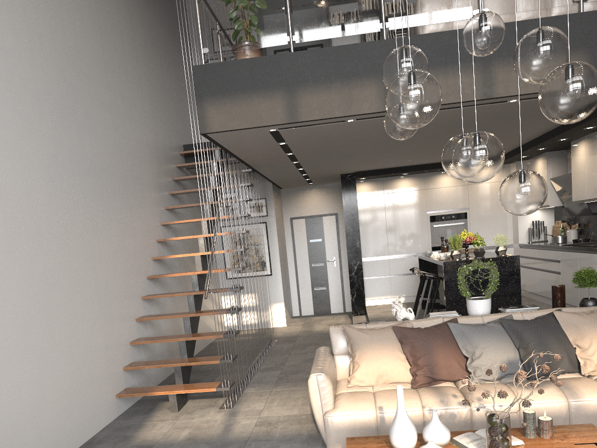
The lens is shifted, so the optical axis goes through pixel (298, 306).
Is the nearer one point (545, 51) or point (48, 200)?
point (545, 51)

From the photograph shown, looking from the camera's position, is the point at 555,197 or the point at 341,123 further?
the point at 555,197

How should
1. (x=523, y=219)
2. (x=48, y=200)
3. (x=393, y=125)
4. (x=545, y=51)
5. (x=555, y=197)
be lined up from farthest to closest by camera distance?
(x=523, y=219)
(x=555, y=197)
(x=48, y=200)
(x=393, y=125)
(x=545, y=51)

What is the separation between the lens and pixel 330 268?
34.6ft

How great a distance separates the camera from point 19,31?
407 centimetres

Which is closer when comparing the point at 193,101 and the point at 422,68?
the point at 422,68

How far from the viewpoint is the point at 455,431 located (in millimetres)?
3081

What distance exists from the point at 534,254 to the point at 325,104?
201 inches

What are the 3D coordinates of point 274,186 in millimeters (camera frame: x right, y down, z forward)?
(-445, -2264, 9618)

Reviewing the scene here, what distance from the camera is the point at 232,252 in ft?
31.1

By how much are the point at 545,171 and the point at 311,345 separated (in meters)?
4.49

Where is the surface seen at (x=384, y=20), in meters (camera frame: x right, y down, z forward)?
(0.76, -2.53, 4.50)

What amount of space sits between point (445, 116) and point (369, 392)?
290cm

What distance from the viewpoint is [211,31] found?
4.66 meters

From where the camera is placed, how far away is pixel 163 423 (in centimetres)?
482

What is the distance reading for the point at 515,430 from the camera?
3.02 m

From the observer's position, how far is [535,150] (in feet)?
24.5

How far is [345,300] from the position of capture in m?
10.6

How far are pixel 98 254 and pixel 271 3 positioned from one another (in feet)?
9.35

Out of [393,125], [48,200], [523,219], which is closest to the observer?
[393,125]

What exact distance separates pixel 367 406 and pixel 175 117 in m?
6.00

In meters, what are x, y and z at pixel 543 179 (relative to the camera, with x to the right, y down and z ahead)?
(1.26, -0.65, 2.63)

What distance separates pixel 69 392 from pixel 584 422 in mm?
3994
